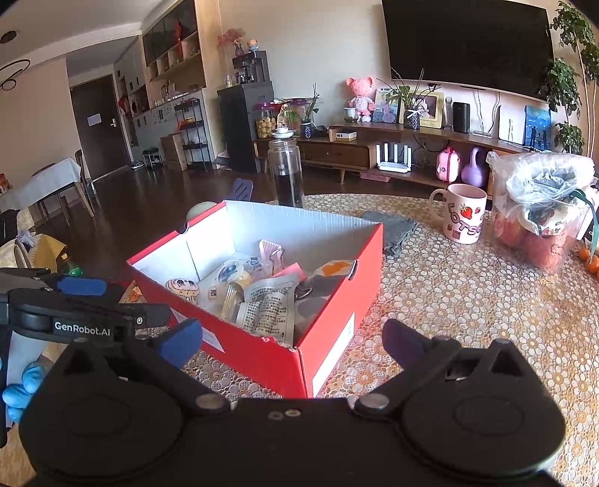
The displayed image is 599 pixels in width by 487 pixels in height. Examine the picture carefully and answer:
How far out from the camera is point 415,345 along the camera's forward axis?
91 mm

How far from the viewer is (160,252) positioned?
371 millimetres

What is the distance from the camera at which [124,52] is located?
319.3 centimetres

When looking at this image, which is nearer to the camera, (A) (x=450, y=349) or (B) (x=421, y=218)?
(A) (x=450, y=349)

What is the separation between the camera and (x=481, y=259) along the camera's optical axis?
413 mm

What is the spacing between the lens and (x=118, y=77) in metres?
3.666

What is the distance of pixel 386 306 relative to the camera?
0.359 meters

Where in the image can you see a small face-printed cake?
(182,289)

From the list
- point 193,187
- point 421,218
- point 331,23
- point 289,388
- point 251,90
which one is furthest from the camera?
point 193,187

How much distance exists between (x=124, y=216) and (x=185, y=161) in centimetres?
124.2

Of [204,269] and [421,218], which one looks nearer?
[204,269]

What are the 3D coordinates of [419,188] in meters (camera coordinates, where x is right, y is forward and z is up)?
(0.897, 1.816, 0.483)

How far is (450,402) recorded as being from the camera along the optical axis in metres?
0.050

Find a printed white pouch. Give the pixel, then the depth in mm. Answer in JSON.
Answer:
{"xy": [268, 307], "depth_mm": 282}

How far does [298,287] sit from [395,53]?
1.986m

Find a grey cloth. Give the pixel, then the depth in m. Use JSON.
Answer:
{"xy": [393, 229], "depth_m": 0.509}

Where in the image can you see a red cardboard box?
(337, 285)

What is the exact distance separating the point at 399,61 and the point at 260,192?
1.497m

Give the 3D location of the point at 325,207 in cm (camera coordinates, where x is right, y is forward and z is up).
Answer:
(7.3, 64.6, 11.4)

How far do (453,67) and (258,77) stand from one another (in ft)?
5.817

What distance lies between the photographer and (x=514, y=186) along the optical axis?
1.136 feet
